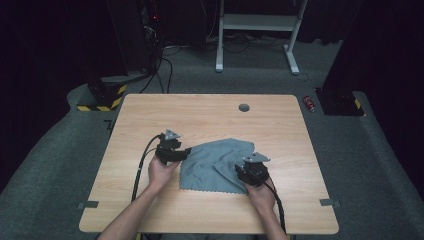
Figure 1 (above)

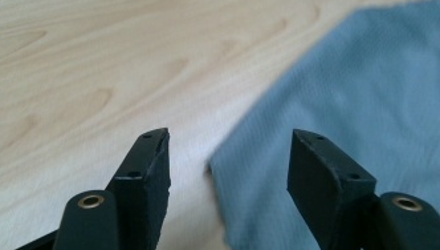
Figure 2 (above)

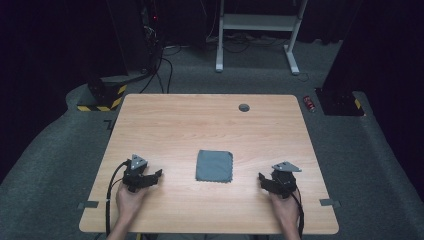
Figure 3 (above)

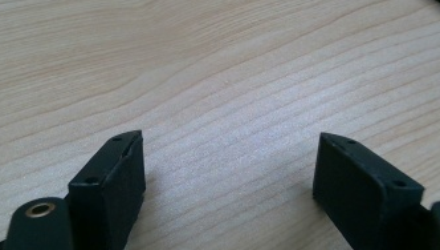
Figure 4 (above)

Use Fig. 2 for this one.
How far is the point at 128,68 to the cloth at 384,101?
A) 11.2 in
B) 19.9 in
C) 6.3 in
C
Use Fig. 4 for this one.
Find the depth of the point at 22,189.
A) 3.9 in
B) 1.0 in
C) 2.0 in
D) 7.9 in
A
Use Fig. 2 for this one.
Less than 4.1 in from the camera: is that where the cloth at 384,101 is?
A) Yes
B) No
B
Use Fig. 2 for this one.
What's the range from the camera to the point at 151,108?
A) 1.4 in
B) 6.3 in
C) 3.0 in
B
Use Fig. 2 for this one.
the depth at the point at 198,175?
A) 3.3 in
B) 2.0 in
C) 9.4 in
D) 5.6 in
D
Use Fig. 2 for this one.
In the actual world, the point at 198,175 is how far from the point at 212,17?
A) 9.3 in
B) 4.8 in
B
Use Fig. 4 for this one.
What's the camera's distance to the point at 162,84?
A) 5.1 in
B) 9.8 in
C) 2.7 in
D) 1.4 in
A
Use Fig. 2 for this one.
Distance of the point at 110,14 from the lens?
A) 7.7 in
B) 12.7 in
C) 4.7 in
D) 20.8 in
A
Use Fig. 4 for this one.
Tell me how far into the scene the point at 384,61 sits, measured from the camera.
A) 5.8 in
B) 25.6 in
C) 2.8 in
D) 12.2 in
A
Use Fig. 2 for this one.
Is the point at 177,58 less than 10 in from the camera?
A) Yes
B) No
A
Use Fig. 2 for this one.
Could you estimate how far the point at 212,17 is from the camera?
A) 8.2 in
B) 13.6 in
A
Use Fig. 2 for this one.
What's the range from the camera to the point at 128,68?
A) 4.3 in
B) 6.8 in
B
